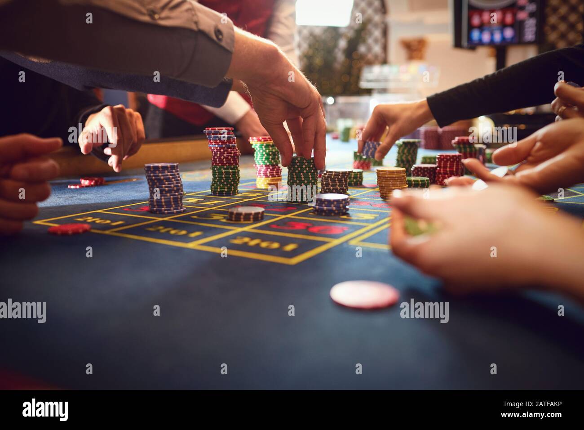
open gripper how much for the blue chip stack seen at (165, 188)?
33 millimetres
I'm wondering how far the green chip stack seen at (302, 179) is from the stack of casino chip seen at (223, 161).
111 millimetres
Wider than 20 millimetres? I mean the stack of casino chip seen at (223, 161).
yes
